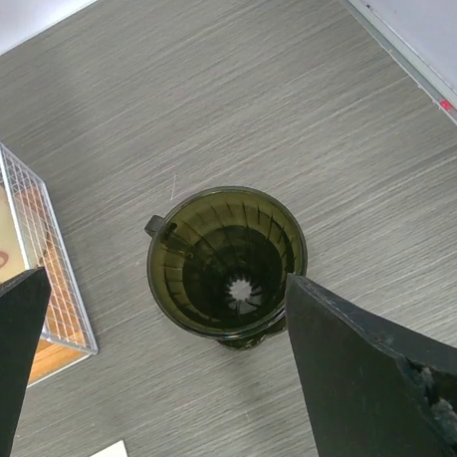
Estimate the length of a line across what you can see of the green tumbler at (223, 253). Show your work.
Actual size ≈ 10.4 cm
Edge pixels: (194, 333), (248, 188)
Apparent size = √((248 - 194)² + (333 - 188)²) = 155 px
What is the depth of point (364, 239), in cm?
34.2
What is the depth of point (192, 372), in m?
0.342
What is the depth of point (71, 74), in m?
0.518
